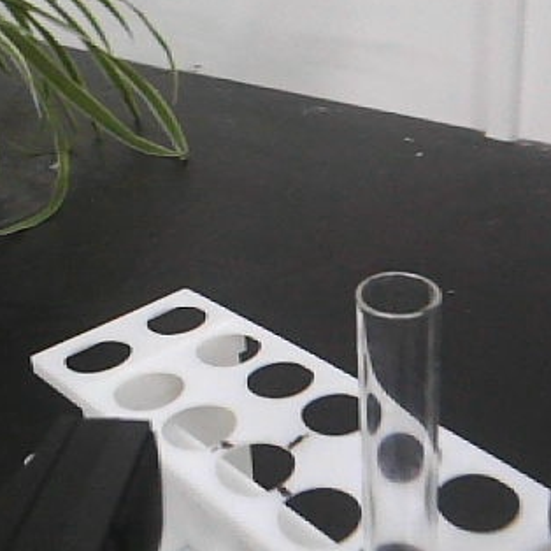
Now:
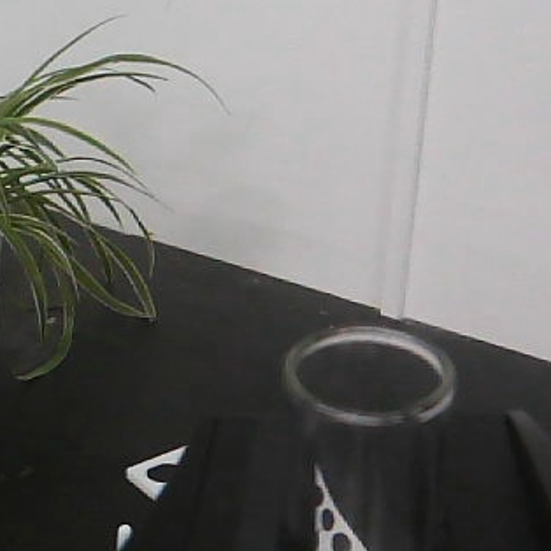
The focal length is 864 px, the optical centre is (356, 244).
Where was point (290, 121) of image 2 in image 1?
out of view
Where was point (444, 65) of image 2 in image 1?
out of view
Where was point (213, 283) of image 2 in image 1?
[266, 114]
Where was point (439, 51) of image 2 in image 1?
out of view
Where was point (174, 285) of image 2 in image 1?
[217, 118]
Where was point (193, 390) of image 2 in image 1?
[224, 239]
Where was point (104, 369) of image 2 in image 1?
[109, 218]
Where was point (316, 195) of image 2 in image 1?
out of view
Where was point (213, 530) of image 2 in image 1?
on the gripper
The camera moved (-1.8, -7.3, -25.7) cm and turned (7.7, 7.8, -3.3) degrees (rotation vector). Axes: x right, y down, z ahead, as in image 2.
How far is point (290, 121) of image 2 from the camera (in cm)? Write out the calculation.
Match in image 1: out of view, so can't triangulate
Estimated depth ≈ 107.9 cm
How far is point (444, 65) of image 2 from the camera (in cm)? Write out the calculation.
Match in image 1: out of view, so can't triangulate
Estimated depth ≈ 95.8 cm
